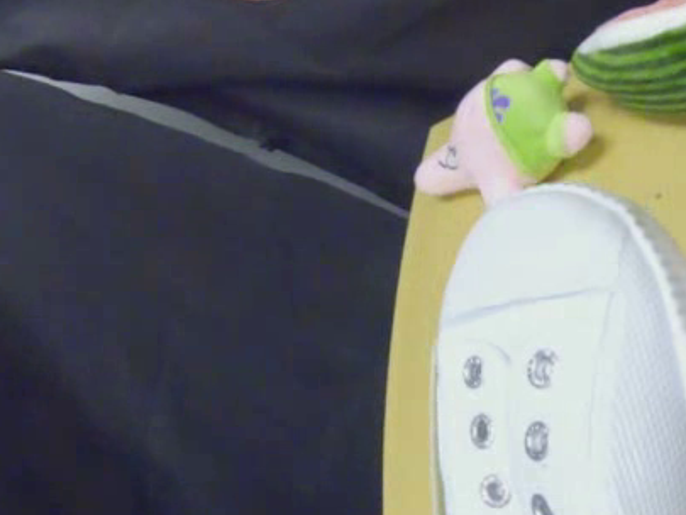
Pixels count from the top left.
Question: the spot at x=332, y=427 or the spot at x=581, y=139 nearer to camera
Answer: spot at x=581, y=139

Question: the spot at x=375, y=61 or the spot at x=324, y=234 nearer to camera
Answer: spot at x=375, y=61

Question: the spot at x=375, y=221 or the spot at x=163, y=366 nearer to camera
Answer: spot at x=163, y=366

